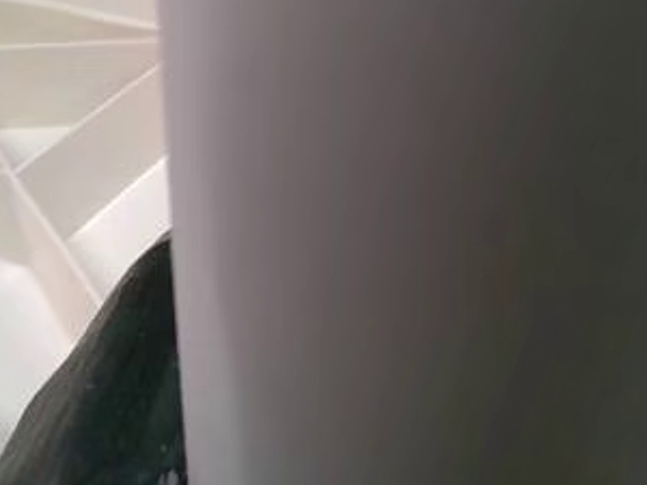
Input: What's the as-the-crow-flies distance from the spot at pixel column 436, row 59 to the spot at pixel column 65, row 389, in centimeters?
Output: 4 cm.
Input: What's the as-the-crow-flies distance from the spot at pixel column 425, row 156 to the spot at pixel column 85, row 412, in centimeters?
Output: 3 cm.
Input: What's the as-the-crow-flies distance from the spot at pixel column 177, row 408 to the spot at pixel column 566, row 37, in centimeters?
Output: 4 cm.
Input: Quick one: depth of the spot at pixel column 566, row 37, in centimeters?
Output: 5 cm.
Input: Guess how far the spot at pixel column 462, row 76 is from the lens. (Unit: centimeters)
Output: 5 cm.
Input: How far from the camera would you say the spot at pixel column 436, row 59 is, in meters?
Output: 0.05 m.
